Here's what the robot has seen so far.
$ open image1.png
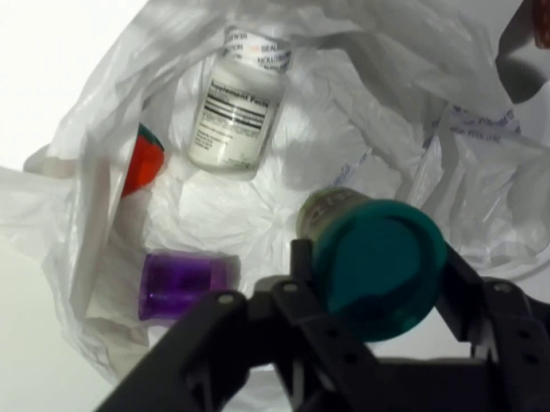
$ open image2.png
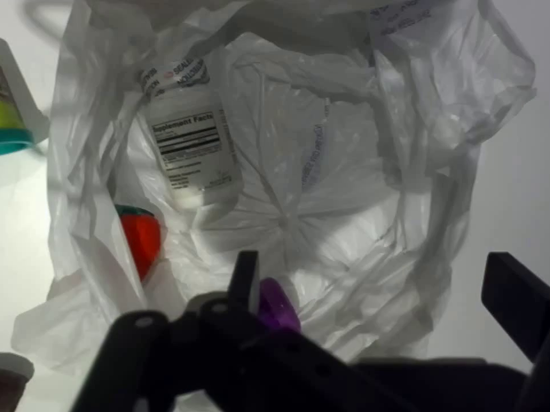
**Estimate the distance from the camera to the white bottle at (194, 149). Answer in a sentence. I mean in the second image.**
That's 243 mm.

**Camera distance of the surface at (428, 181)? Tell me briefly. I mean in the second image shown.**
297 mm or so.

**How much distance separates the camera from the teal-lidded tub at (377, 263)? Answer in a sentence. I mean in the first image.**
Its depth is about 150 mm.

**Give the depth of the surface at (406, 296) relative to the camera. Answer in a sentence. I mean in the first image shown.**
It's roughly 152 mm from the lens.

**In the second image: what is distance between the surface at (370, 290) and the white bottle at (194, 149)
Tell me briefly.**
Looks like 167 mm.

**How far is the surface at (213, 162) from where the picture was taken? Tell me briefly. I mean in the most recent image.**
Somewhere near 247 mm.

